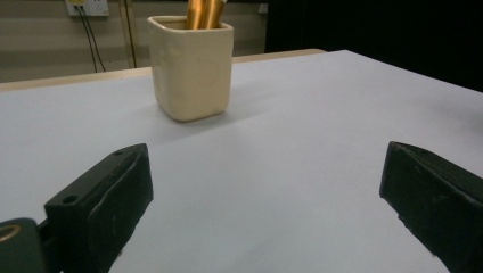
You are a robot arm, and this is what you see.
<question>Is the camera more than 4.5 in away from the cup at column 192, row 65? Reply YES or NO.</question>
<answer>YES</answer>
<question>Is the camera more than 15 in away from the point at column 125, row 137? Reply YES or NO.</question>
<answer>NO</answer>
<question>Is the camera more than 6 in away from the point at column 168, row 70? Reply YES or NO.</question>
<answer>YES</answer>
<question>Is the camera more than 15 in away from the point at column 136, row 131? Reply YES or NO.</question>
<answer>NO</answer>
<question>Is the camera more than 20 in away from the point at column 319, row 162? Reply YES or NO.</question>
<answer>NO</answer>
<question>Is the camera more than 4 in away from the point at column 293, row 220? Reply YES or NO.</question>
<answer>YES</answer>
